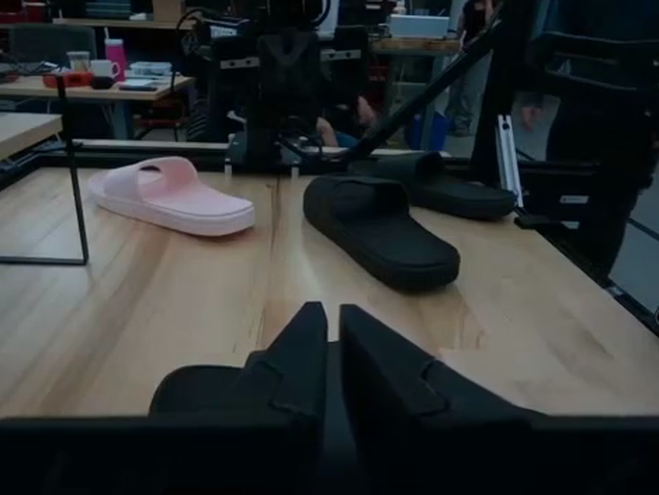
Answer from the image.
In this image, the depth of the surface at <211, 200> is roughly 21.6 in.
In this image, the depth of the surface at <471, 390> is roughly 2.6 in.
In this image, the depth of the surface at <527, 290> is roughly 18.3 in.
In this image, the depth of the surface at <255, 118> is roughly 27.7 in.
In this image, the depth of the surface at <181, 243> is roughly 19.7 in.
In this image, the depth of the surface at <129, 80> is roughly 79.1 in.
